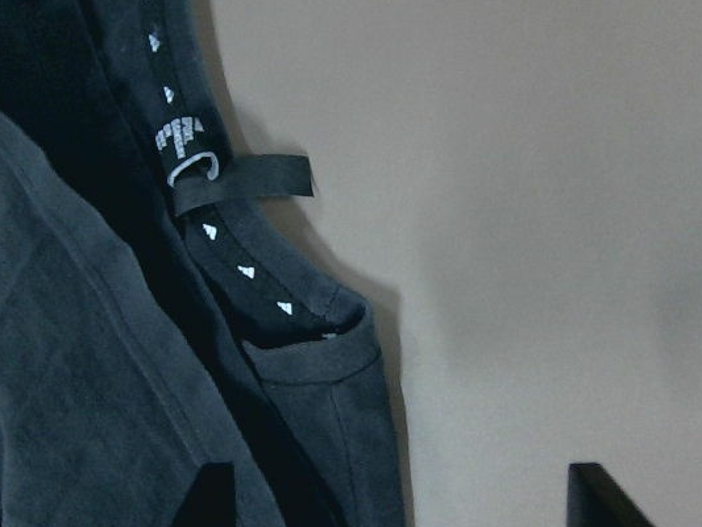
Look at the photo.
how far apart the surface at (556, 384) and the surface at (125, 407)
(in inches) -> Around 6.1 inches
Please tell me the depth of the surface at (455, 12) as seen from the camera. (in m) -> Around 0.213 meters
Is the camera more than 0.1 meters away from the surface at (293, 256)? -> Yes
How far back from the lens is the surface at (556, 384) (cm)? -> Around 20.7 centimeters
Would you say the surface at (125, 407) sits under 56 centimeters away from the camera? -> Yes
